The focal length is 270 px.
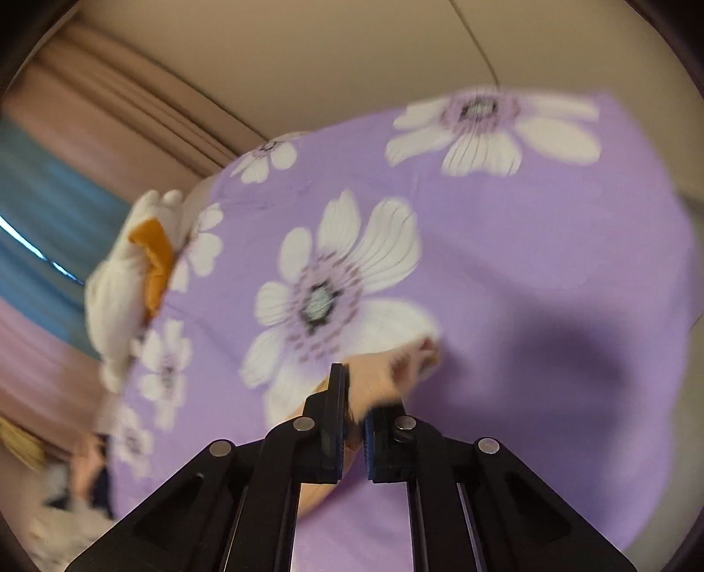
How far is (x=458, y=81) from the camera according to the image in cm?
50.8

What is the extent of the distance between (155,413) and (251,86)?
1249mm

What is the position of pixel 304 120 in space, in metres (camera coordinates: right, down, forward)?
(-0.207, -0.805, 0.993)

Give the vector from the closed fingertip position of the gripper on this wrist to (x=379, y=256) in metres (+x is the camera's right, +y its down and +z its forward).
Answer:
(0.019, -0.069, 0.059)

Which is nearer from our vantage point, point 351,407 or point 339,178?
point 351,407

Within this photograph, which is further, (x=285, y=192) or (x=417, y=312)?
(x=285, y=192)

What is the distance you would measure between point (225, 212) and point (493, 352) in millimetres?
564

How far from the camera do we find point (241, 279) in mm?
340

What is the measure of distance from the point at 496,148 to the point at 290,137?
0.476 metres

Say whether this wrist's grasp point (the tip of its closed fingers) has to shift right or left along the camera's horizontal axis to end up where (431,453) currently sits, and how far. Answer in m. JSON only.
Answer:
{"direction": "right", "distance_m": 0.021}

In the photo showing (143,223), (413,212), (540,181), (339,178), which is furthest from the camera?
(143,223)

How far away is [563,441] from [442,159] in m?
0.220

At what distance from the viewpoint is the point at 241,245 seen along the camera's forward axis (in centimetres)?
41.0

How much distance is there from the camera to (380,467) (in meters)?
0.065

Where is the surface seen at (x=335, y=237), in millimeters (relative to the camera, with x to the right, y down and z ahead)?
(-14, -57, 233)

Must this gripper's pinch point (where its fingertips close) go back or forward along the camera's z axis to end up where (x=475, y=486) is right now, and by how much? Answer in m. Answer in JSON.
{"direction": "back", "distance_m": 0.071}

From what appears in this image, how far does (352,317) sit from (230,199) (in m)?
0.490

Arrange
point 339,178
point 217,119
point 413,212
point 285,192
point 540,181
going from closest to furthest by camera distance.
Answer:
1. point 540,181
2. point 413,212
3. point 339,178
4. point 285,192
5. point 217,119

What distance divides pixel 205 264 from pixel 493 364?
21.73 inches

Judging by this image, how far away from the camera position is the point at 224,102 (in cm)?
101.6

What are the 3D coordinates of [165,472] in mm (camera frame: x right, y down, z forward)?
(-301, 275, 299)

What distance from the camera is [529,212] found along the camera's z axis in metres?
0.133

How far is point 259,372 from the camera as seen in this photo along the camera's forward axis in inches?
8.42

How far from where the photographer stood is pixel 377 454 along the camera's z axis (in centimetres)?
6.9

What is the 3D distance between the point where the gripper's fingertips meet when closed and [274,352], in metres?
0.106

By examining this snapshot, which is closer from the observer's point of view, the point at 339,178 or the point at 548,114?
the point at 548,114

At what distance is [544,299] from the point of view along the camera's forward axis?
0.114 meters
